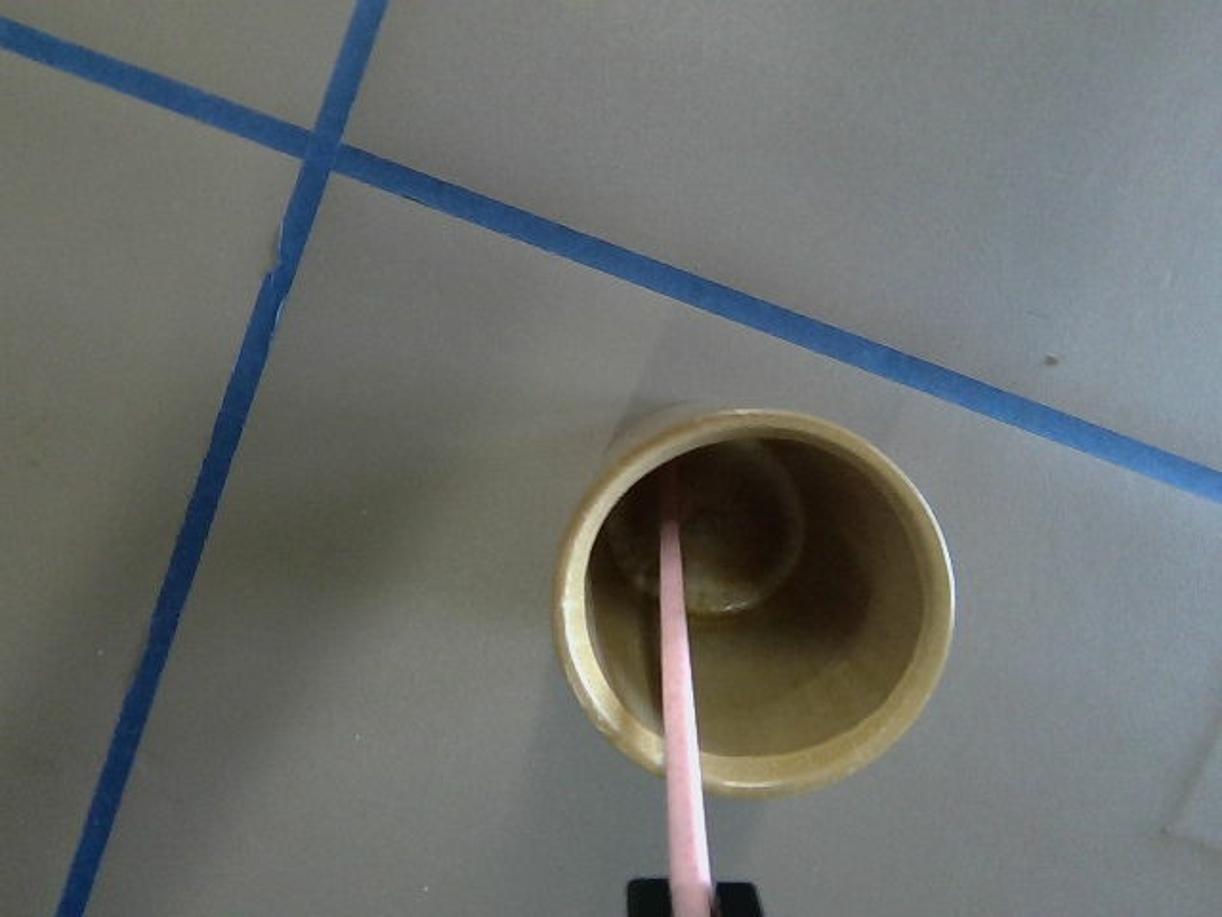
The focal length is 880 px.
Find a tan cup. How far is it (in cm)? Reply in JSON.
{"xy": [848, 640], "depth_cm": 23.2}
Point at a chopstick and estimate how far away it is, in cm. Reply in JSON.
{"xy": [673, 650], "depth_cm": 20.6}
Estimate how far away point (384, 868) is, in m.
0.326
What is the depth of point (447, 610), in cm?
31.7
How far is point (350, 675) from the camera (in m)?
0.319
